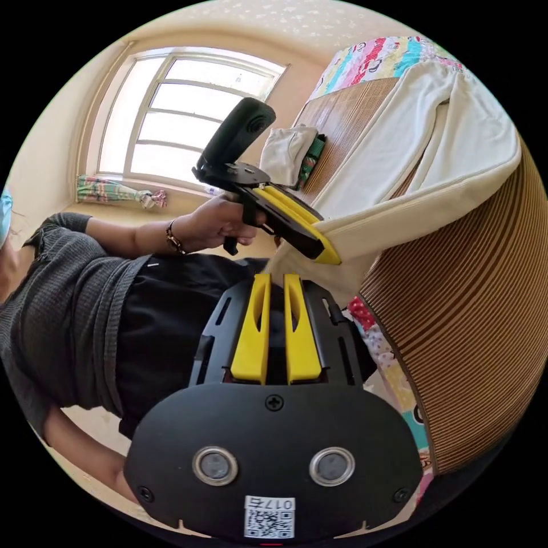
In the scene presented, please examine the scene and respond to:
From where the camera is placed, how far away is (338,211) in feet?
1.399

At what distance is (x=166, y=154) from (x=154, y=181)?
33.5 cm

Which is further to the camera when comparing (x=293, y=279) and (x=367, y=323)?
(x=367, y=323)

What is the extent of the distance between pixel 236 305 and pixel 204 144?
1929 millimetres

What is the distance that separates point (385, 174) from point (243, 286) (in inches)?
17.81

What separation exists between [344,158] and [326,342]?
61.7 cm

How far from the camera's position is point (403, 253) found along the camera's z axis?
267 mm

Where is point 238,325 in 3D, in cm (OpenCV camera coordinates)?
(-1.7, 2.3, 7.9)

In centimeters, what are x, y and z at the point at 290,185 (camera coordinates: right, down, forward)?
(7.6, -38.7, 57.9)

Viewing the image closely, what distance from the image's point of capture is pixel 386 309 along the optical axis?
0.287 m

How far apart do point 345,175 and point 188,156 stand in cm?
172.0

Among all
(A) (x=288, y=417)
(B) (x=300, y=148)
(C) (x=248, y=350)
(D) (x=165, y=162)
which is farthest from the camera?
(D) (x=165, y=162)

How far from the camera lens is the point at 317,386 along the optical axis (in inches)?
1.92

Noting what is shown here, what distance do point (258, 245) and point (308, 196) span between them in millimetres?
1252

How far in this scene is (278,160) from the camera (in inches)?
21.84

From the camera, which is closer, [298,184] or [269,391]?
[269,391]

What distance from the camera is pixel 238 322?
0.081 meters

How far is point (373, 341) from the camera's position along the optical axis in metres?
0.304

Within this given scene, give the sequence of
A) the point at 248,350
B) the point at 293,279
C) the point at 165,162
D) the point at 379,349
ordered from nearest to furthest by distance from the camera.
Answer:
the point at 248,350
the point at 293,279
the point at 379,349
the point at 165,162

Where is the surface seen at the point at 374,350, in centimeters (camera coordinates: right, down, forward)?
(22.9, 15.2, 29.4)

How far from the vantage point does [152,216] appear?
4.584 ft

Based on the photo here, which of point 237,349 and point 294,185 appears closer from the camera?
point 237,349

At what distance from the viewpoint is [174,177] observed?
137.9cm
